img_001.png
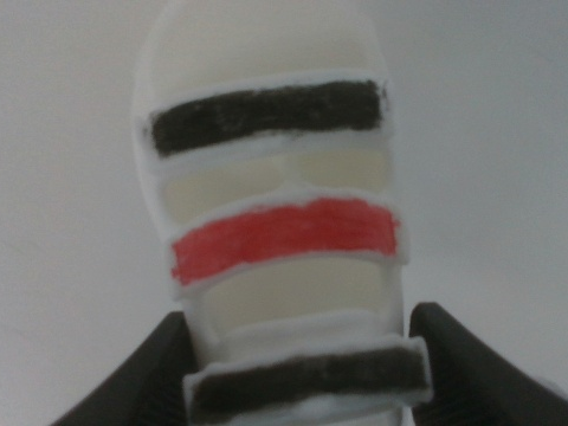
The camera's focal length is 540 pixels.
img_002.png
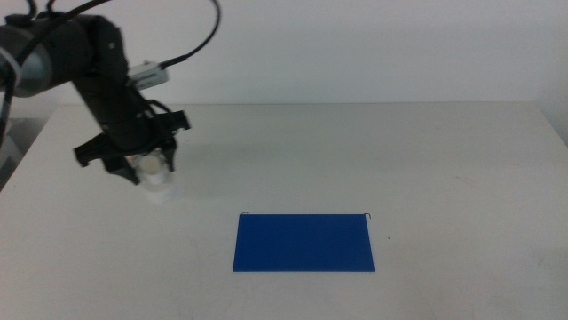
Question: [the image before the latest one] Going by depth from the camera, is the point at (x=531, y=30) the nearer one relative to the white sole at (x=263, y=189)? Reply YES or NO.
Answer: NO

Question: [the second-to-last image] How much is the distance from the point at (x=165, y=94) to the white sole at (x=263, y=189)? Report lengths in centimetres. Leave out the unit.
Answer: 2.7

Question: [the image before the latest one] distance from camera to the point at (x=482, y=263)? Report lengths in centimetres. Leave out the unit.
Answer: 20.4

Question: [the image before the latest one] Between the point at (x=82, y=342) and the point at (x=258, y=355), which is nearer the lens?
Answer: point at (x=258, y=355)

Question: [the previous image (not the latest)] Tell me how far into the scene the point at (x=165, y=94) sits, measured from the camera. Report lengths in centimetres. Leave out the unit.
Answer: 10.6

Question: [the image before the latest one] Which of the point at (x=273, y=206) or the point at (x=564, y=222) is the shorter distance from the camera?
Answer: point at (x=273, y=206)

